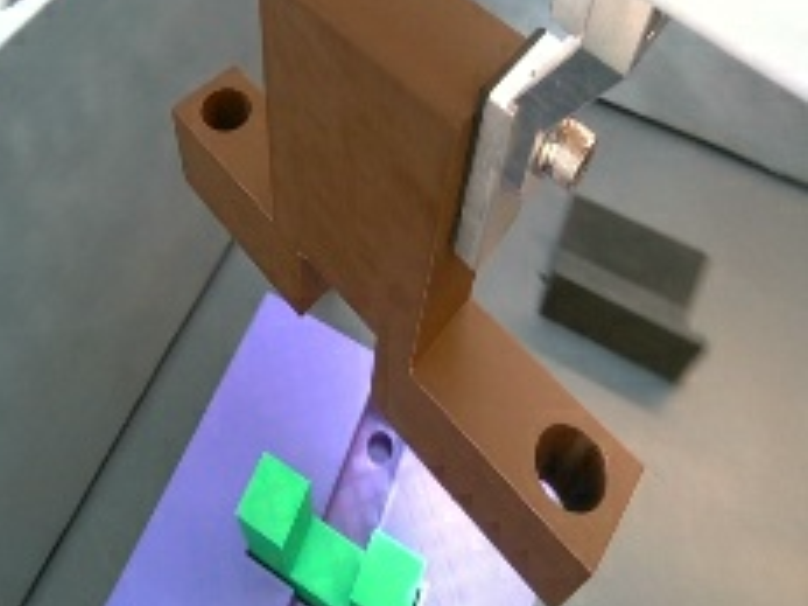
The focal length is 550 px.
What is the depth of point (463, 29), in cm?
12.8
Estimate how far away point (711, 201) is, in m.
0.542
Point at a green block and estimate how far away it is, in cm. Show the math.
Pixel: (390, 579)
Opposite edges: (359, 585), (415, 604)
Span in pixels = sqrt((415 - 359)**2 + (604 - 585)**2) = 59 px
True span ~ 2.9 cm
Depth = focal length * true span / span in pixels = 550 * 2.9 / 59 = 27.0 cm
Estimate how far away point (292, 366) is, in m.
0.398
